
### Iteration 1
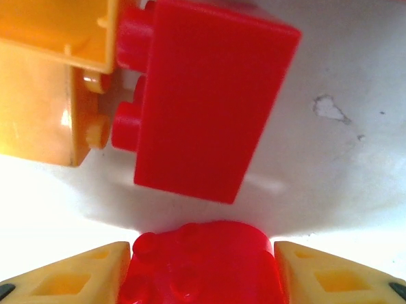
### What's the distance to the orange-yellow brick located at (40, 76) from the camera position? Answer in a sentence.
The depth of the orange-yellow brick located at (40, 76) is 5.3 cm.


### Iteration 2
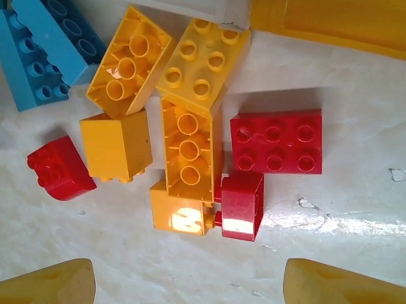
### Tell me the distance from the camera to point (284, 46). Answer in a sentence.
Point (284, 46) sits 17.5 cm from the camera.


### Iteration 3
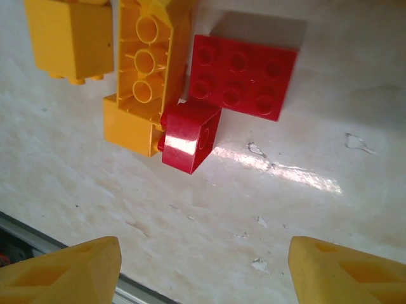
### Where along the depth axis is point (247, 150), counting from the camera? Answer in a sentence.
In this image, the depth of point (247, 150) is roughly 15.3 cm.

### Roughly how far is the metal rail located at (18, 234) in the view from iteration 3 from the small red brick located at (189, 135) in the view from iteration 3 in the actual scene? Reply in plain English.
Straight-line distance, the metal rail located at (18, 234) in the view from iteration 3 to the small red brick located at (189, 135) in the view from iteration 3: 35.1 cm.


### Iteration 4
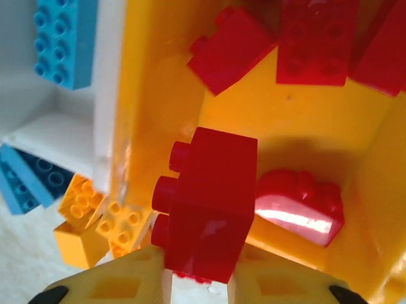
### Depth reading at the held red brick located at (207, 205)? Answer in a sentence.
The camera is separated from the held red brick located at (207, 205) by 6.6 cm.

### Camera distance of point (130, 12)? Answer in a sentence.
Seen from the camera, point (130, 12) lies at a depth of 9.2 cm.

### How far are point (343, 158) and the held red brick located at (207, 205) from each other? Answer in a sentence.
The segment joining point (343, 158) and the held red brick located at (207, 205) has a length of 12.4 cm.


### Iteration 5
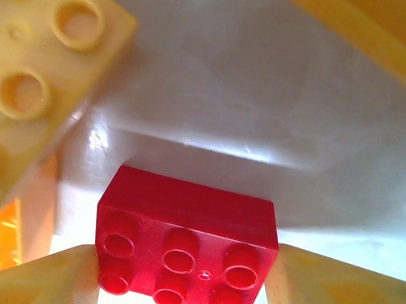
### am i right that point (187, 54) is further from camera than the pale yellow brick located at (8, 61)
Yes

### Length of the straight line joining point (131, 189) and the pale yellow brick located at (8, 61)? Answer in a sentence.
As the crow flies, point (131, 189) to the pale yellow brick located at (8, 61) is 4.8 cm.

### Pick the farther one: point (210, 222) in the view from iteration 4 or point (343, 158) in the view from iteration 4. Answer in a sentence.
Measured from the camera, the farther of point (210, 222) in the view from iteration 4 and point (343, 158) in the view from iteration 4 is point (343, 158) in the view from iteration 4.


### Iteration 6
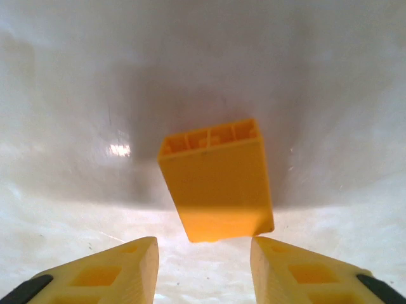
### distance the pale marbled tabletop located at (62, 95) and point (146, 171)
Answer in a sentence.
The Euclidean distance from the pale marbled tabletop located at (62, 95) to point (146, 171) measures 3.8 cm.

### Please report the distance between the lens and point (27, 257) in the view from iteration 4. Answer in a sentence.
From the lens, point (27, 257) in the view from iteration 4 is about 34.2 cm away.

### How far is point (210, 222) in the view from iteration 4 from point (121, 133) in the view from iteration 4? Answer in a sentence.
Going straight from point (210, 222) in the view from iteration 4 to point (121, 133) in the view from iteration 4 covers 6.2 cm.

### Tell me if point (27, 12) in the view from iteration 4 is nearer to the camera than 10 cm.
No

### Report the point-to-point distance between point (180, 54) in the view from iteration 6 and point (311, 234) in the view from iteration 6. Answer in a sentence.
Measured point to point, point (180, 54) in the view from iteration 6 and point (311, 234) in the view from iteration 6 are 9.3 cm apart.

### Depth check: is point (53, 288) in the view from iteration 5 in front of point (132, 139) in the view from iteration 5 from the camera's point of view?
Yes

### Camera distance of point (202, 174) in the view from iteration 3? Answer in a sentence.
The distance from the camera to point (202, 174) in the view from iteration 3 is 17.4 cm.

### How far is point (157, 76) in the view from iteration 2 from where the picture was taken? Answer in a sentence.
Point (157, 76) in the view from iteration 2 lies at roughly 18.9 cm from the camera.

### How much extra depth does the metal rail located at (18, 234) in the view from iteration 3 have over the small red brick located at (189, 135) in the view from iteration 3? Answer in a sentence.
Along the depth axis, the metal rail located at (18, 234) in the view from iteration 3 lies beyond the small red brick located at (189, 135) in the view from iteration 3 by 21.6 cm.

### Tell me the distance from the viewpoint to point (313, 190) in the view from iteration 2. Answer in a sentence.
The depth at point (313, 190) in the view from iteration 2 is 19.4 cm.

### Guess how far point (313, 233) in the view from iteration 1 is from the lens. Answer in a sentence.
The depth at point (313, 233) in the view from iteration 1 is 10.0 cm.

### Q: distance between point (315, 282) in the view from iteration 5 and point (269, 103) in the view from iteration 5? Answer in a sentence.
Measured point to point, point (315, 282) in the view from iteration 5 and point (269, 103) in the view from iteration 5 are 4.3 cm apart.

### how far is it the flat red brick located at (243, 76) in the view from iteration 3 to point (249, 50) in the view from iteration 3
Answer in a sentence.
The vector from the flat red brick located at (243, 76) in the view from iteration 3 to point (249, 50) in the view from iteration 3 has a length of 1.1 cm.

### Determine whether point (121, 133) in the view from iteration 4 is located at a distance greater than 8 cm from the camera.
Yes

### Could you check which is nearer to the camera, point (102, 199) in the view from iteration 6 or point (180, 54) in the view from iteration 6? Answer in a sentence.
Point (102, 199) in the view from iteration 6 and point (180, 54) in the view from iteration 6 differ in depth, and the closer of them is point (180, 54) in the view from iteration 6.

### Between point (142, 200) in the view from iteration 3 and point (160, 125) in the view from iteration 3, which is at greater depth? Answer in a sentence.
Between point (142, 200) in the view from iteration 3 and point (160, 125) in the view from iteration 3, the one lying at greater depth is point (142, 200) in the view from iteration 3.

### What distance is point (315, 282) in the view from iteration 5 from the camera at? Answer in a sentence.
Point (315, 282) in the view from iteration 5 sits 7.1 cm from the camera.

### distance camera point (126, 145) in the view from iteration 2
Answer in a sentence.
The camera sees point (126, 145) in the view from iteration 2 at a depth of 19.4 cm.

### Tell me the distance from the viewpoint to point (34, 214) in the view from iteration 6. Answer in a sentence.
By my estimate, point (34, 214) in the view from iteration 6 is 10.9 cm from the camera.

